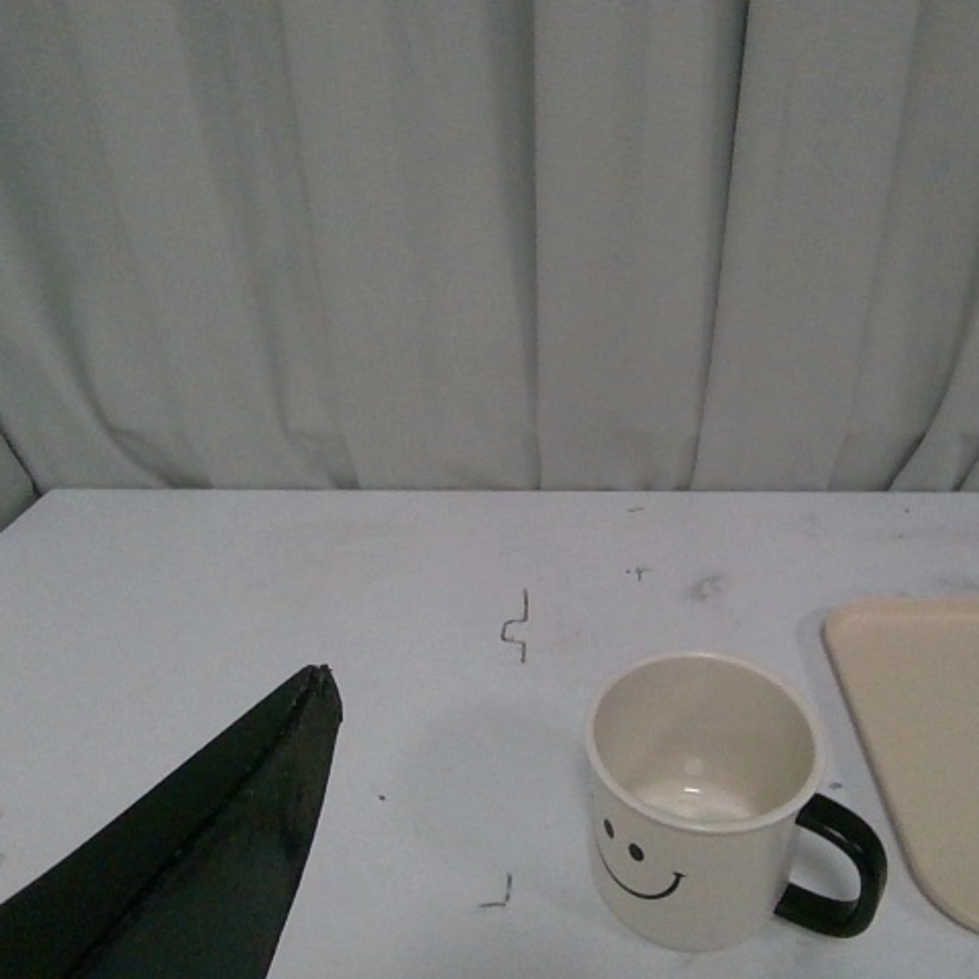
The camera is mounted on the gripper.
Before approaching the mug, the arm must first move 0.050 metres to the right and 0.217 metres down.
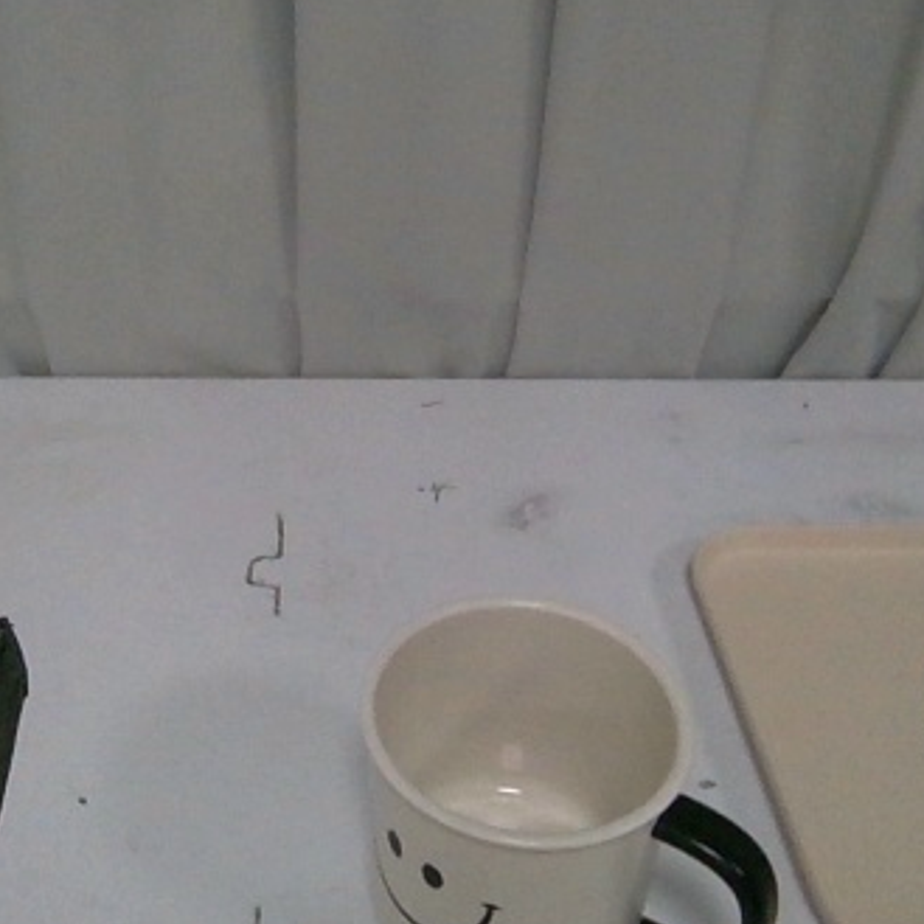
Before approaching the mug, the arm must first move 0.050 metres to the right and 0.217 metres down.
